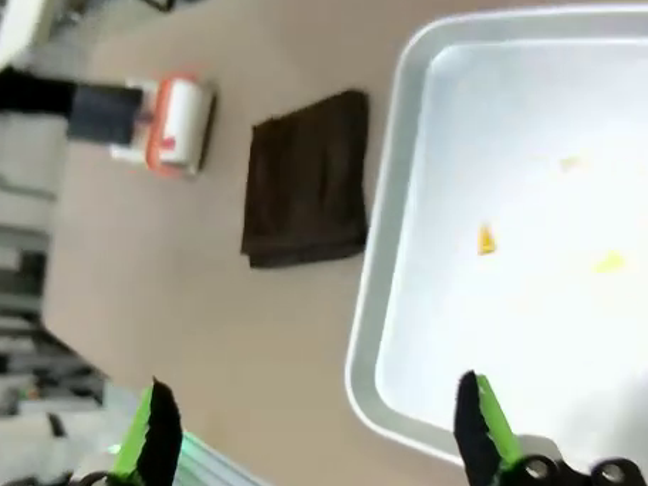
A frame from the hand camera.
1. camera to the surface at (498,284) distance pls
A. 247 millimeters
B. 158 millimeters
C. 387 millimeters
C. 387 millimeters
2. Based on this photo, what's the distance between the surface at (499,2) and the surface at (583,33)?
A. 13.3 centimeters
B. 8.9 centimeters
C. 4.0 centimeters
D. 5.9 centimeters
B. 8.9 centimeters
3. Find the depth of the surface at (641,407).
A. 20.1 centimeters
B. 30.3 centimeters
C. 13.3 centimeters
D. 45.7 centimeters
B. 30.3 centimeters
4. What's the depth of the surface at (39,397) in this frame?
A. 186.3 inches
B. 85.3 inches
B. 85.3 inches
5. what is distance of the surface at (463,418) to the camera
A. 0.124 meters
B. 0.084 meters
A. 0.124 meters
